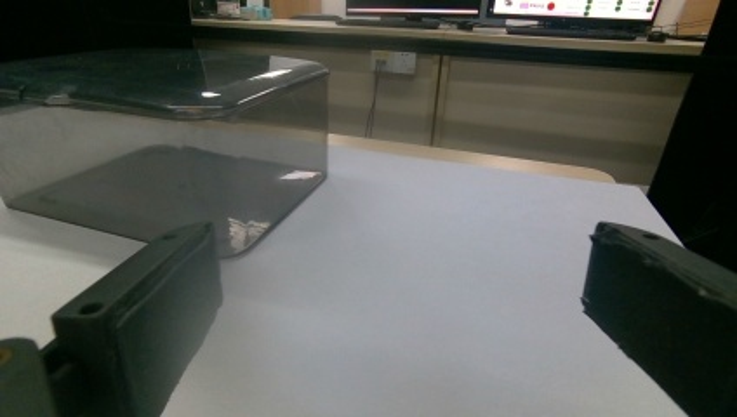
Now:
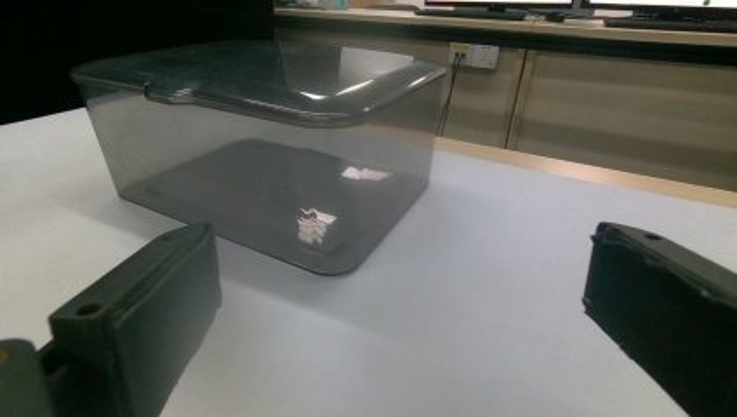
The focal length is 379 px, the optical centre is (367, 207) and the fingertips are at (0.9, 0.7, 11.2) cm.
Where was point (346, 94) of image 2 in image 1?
[222, 90]
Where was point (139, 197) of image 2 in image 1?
[31, 205]
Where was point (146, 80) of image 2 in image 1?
[21, 85]
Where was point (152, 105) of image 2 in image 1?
[30, 109]
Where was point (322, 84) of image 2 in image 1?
[200, 82]
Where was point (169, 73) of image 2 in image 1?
[46, 78]
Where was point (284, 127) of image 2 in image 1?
[159, 123]
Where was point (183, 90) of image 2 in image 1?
[60, 92]
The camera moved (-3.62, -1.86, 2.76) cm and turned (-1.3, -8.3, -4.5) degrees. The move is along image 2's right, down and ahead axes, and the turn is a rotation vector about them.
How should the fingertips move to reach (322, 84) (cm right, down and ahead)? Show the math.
In image 1: (200, 82)
Lens distortion: small
With the camera's turn undone = (200, 82) rotated by (1.3, 8.3, 4.5) degrees = (271, 69)
Disparity in x = 271 - 322 = -51 px
Pixels from centre = 271 - 367 = -96 px
Depth = (focal length × move right - pixels from centre × move ahead) / disparity = (379 × (-3.62) - (-96) × 2.76) / (-51) = (-1371.98 - (-264.96)) / (-51) = -1107.02 / (-51) = 21.7 cm
Right of the camera = (x - centre x) × depth / focal length = (322 - 367) × 21.7 / 379 = -2.6 cm
Down from the camera = (y - centre y) × depth / focal length = (84 - 207) × 21.7 / 379 = -7.0 cm
From the fingertips = (right, down, depth) - fingertips = (-2.6, -7.0, 21.7) - (0.9, 0.7, 11.2) = (-3.5, -7.7, 10.5) cm
Would closing now pinch that exact spot? no
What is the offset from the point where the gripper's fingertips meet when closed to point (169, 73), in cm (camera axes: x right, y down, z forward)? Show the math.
In image 1: (46, 78)
Lens distortion: small
With the camera's turn undone = (46, 78) rotated by (1.3, 8.3, 4.5) degrees = (138, 61)
Disparity in x = 138 - 169 = -31 px
Pixels from centre = 138 - 367 = -229 px
Depth = (focal length × move right - pixels from centre × move ahead) / disparity = (379 × (-3.62) - (-229) × 2.76) / (-31) = (-1371.98 - (-632.04)) / (-31) = -739.94 / (-31) = 23.9 cm
Right of the camera ≈ -12.7 cm
Down from the camera ≈ -8.5 cm
From the fingertips = (right, down, depth) - fingertips = (-12.7, -8.5, 23.9) - (0.9, 0.7, 11.2) = (-13.6, -9.2, 12.7) cm
Would closing now pinch that exact spot? no
